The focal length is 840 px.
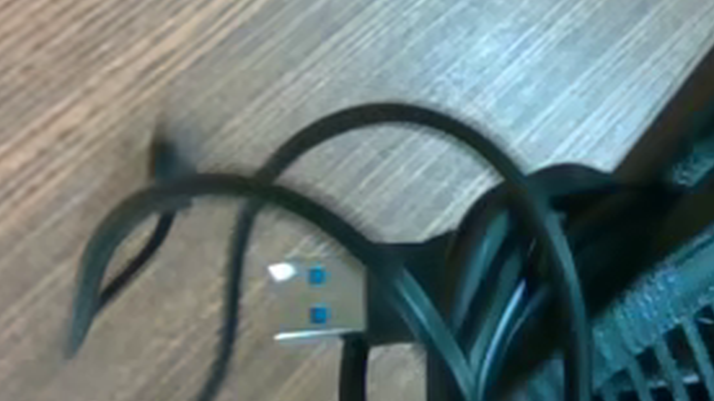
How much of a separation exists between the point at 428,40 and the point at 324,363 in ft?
0.355

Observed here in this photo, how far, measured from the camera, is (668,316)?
0.110 m

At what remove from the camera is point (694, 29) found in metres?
0.313

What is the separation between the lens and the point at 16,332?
0.223 meters

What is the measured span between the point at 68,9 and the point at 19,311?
82 mm

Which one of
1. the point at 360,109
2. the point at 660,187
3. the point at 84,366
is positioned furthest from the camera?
the point at 360,109

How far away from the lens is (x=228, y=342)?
23.8 centimetres

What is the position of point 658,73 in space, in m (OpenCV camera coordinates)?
(0.113, -0.048, 0.304)

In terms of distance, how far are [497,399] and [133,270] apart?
0.142 m

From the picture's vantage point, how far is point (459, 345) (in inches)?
4.01

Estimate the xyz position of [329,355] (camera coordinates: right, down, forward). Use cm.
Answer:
(-0.7, 4.5, 24.7)

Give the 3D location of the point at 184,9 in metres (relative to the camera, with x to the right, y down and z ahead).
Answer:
(-0.048, -0.055, 0.251)

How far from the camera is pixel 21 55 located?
23.5 centimetres

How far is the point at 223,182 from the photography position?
240 mm

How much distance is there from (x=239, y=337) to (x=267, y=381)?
15 mm

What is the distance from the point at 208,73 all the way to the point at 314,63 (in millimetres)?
32

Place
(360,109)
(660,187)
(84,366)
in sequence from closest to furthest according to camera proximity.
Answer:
(660,187), (84,366), (360,109)

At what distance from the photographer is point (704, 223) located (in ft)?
0.346

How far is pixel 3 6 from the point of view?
0.775ft

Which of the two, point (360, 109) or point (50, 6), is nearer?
point (50, 6)

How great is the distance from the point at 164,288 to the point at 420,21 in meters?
0.116

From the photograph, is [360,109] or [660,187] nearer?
[660,187]

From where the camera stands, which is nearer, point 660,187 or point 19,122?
point 660,187
